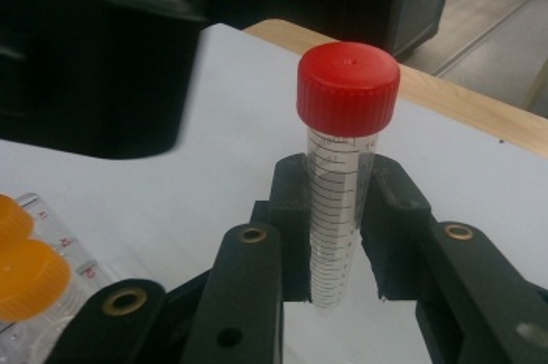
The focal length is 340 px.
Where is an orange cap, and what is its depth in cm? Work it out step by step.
Location: (25, 271)
Edge pixels: (25, 240), (25, 318)
Apparent size = 318 - 240 = 78 px
Actual size ~ 2.2 cm
Depth = focal length * actual size / apparent size = 340 * 2.2 / 78 = 9.6 cm
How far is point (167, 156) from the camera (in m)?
0.297
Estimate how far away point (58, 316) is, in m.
0.135
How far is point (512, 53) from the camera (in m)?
1.907
